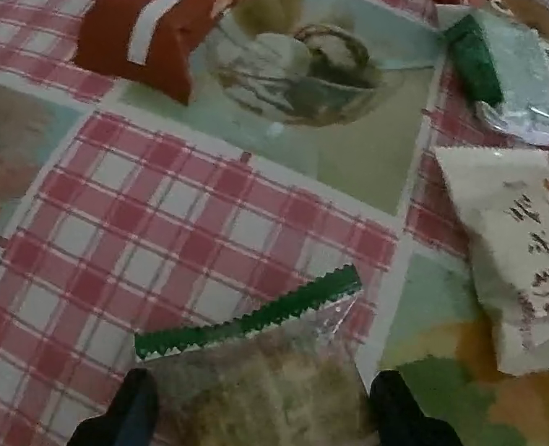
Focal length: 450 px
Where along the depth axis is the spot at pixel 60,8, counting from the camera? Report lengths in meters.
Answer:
Depth: 0.179 m.
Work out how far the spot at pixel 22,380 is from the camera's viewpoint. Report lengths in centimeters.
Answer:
The spot at pixel 22,380 sits about 11.5 cm away.
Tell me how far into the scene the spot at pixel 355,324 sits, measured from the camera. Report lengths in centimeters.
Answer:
13.9 cm.
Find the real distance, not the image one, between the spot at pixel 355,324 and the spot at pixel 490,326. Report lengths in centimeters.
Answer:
About 5.4 cm, straight-line.
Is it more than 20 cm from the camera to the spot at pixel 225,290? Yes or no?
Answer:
No.
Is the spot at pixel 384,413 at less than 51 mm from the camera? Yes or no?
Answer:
No.
